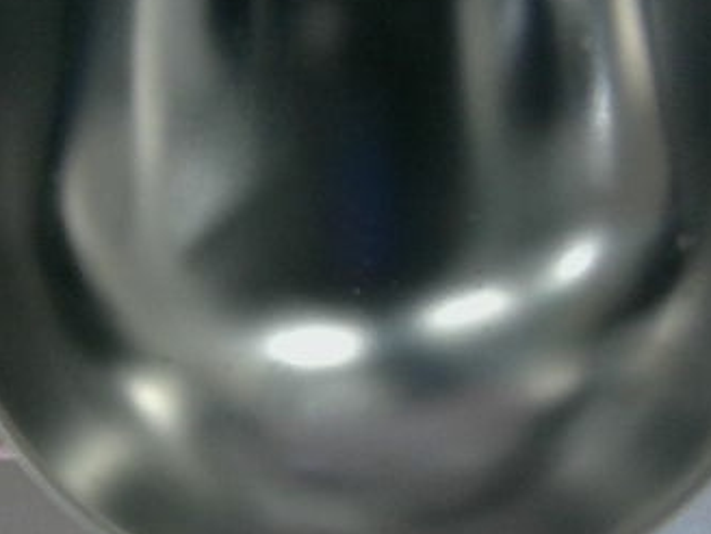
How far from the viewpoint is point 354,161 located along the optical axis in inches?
5.57

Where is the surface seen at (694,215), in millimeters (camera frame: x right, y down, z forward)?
(46, -7, 141)

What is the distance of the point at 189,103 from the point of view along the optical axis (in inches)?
5.53

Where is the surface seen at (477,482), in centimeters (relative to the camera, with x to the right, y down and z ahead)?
(1.5, 2.7, 12.7)

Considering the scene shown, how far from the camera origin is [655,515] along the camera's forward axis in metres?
0.13

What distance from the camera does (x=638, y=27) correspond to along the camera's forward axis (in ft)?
0.47

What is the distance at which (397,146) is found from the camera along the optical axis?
14.2cm

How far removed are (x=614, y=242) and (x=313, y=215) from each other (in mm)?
41

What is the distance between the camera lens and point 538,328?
13.8 centimetres

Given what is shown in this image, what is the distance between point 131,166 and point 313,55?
0.03 metres

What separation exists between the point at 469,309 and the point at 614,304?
20 mm

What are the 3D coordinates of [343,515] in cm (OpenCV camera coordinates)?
(-0.1, 3.1, 12.2)

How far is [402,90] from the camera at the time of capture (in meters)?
0.14

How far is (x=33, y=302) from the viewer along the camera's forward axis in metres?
0.13

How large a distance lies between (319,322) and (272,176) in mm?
22

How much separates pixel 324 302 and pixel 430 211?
20 mm

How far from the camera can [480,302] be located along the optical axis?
13.9cm

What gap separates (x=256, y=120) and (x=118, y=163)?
0.067 ft
